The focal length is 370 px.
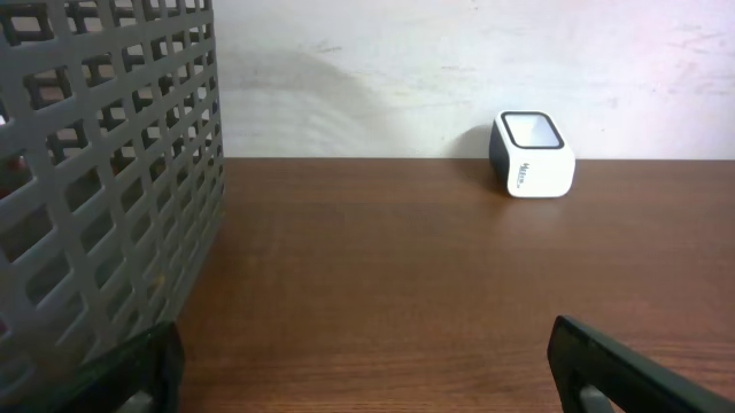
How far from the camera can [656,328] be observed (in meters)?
0.32

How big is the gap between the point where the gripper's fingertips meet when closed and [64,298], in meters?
0.14

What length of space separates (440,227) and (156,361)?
0.39 metres

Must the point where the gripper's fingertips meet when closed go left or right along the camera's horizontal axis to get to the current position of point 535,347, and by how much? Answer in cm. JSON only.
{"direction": "right", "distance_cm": 13.6}

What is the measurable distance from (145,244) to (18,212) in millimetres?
97

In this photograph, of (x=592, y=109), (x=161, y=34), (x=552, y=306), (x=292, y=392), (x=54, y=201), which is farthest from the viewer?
(x=592, y=109)

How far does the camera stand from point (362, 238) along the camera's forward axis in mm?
431

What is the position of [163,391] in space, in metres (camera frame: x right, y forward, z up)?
(-0.048, 0.086, -0.043)

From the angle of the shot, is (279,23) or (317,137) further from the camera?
(317,137)

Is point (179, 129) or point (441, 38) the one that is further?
point (441, 38)

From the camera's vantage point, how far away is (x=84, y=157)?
0.550 feet

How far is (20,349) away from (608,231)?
1.703 feet

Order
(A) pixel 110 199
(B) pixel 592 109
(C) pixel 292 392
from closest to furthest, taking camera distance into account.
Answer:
(A) pixel 110 199 → (C) pixel 292 392 → (B) pixel 592 109

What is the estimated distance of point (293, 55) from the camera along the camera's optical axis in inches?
21.77

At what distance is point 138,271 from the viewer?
22.2cm

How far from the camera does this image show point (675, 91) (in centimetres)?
58.9

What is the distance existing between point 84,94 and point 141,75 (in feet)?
0.18

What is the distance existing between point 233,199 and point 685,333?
505mm

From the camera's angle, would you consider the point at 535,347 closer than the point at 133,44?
No

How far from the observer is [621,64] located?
1.869 ft

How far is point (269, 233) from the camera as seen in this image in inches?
17.14

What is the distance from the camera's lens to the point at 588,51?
560 mm

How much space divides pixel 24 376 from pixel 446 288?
0.30 meters

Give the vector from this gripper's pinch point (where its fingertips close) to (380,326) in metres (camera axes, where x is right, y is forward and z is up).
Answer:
(0.011, 0.222, -0.068)

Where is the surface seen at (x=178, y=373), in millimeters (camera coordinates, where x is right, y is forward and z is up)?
(-49, 94, -42)

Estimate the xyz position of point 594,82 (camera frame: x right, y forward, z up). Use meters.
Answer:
(0.354, 0.582, 0.198)

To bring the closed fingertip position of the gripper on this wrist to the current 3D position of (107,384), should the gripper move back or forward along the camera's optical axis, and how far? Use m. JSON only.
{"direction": "back", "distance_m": 0.027}
